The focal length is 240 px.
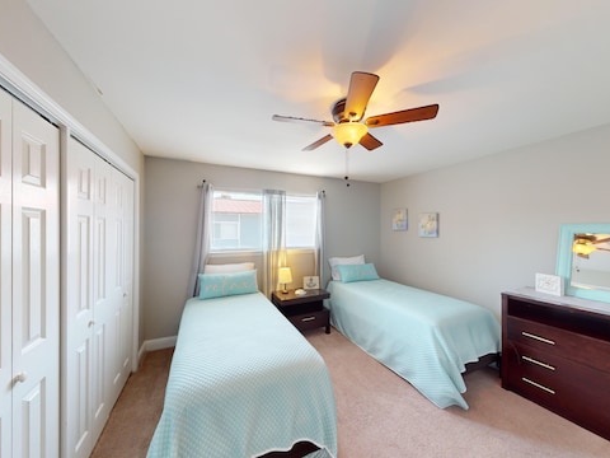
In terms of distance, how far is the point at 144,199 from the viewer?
2.80 m

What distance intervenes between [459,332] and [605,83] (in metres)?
2.04

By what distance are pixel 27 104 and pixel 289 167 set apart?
252 centimetres

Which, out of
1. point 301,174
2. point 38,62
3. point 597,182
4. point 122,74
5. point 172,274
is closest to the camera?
point 38,62

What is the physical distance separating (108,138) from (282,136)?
4.46ft

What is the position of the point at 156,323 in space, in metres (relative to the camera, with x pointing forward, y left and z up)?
(2.89, 1.83, -1.17)

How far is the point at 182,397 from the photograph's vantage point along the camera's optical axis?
1259 millimetres

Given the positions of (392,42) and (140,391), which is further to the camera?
(140,391)

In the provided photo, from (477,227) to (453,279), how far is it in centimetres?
74

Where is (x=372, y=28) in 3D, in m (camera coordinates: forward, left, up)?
(1.08, -0.29, 0.88)

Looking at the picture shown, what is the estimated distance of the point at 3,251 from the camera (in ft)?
2.80

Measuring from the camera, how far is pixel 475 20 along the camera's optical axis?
1.05 metres

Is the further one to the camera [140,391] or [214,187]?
[214,187]

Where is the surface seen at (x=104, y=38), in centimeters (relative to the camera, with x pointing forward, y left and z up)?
(110, 95, 89)

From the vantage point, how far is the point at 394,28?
1.08m

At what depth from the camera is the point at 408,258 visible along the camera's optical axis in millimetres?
3890

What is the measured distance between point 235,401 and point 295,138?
2074mm

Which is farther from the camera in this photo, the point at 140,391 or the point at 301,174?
the point at 301,174

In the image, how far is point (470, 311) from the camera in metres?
2.48

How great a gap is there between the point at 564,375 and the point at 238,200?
3.63m

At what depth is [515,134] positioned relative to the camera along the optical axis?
7.57ft

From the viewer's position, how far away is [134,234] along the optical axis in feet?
7.94

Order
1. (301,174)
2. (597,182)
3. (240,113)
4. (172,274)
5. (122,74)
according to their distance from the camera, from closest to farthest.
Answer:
(122,74) < (240,113) < (597,182) < (172,274) < (301,174)
